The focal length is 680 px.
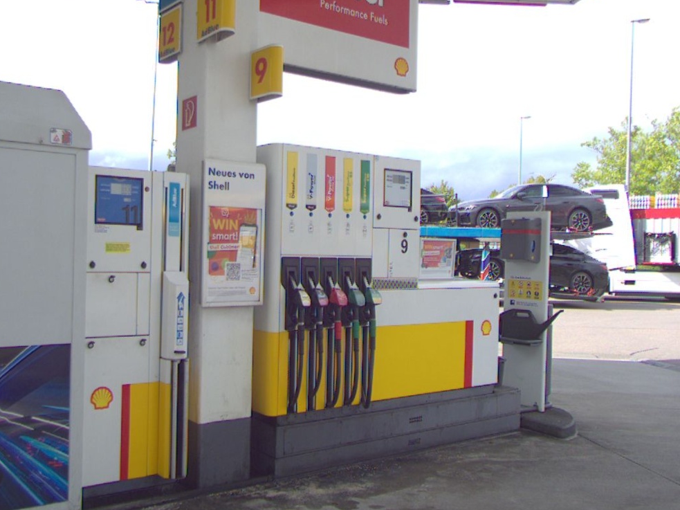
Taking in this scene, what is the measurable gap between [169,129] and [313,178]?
106 cm

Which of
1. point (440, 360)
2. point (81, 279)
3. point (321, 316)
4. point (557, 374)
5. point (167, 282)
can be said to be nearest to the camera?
point (81, 279)

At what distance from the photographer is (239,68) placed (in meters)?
4.27

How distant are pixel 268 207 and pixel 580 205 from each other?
64.6 ft

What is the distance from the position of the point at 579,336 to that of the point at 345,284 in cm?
971

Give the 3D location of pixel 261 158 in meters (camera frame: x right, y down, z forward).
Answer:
(-0.53, -0.61, 4.44)

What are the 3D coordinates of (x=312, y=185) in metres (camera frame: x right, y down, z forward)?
(-0.20, -0.45, 4.63)

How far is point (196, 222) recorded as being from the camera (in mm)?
4069

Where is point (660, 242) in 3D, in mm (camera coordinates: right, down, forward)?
(10790, -411, 25344)

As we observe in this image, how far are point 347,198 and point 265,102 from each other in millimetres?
999

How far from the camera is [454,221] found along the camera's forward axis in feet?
69.5

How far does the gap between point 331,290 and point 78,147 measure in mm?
1925

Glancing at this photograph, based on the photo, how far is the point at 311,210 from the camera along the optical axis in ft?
15.1

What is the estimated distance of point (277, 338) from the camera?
4.41 meters

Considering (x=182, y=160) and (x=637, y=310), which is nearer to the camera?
(x=182, y=160)

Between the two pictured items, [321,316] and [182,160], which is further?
[321,316]

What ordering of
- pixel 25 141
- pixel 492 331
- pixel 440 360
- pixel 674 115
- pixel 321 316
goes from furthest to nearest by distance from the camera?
pixel 674 115
pixel 492 331
pixel 440 360
pixel 321 316
pixel 25 141

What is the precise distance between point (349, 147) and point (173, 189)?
1.40 m

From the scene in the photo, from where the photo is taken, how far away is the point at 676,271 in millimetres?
25436

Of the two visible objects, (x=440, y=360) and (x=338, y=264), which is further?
(x=440, y=360)

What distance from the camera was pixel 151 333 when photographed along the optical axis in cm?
388

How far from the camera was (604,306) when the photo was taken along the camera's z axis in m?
21.5

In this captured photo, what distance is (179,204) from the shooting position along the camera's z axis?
4053mm
